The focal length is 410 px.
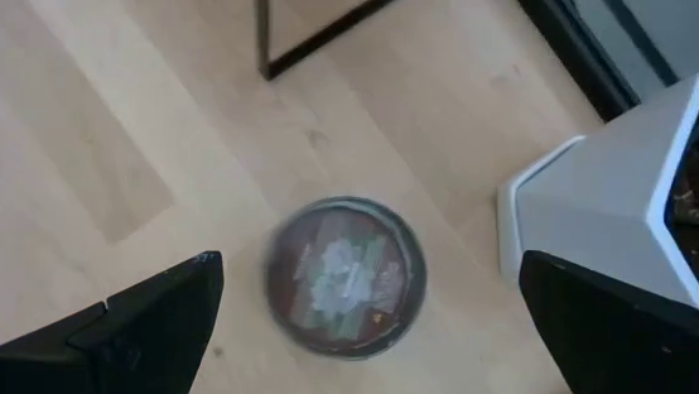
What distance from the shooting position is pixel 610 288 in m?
0.082

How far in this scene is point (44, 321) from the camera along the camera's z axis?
0.233 metres

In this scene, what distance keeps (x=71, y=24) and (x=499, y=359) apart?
0.367 metres

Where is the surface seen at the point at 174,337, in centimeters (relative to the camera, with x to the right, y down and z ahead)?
(-3.5, 2.8, 8.0)

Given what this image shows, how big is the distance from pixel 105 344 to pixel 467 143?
0.283 metres

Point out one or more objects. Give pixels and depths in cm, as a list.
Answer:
- round can (347,292): 19.8 cm

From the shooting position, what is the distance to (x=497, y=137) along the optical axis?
0.312 metres

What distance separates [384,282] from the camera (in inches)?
7.84

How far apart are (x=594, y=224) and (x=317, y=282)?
0.139 metres

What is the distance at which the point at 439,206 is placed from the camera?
0.971 feet

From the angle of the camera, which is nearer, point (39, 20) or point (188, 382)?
point (188, 382)

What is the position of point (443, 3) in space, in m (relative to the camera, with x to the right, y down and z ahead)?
(0.072, -0.148, 0.315)

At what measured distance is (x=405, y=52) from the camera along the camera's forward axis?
0.304 meters

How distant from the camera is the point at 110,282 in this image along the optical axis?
0.797ft

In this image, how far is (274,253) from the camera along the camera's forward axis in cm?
18.9

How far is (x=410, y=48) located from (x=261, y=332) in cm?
22.6

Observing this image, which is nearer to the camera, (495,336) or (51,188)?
(51,188)

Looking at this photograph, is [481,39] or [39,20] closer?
[39,20]
